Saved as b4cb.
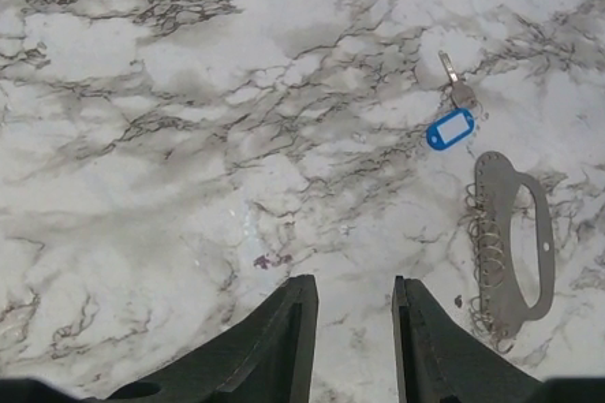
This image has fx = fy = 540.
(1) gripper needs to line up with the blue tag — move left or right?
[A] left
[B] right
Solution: B
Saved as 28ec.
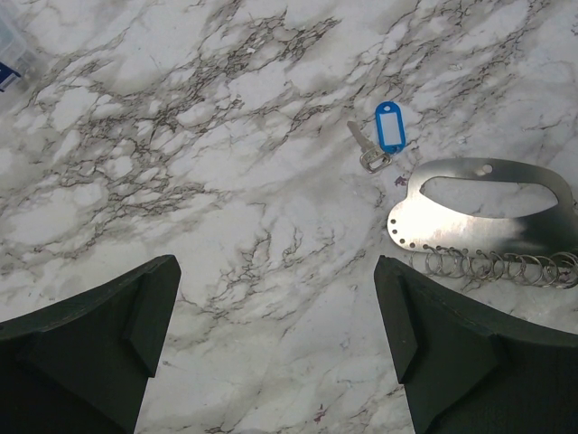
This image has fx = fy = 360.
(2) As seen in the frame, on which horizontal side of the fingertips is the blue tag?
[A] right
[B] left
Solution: A
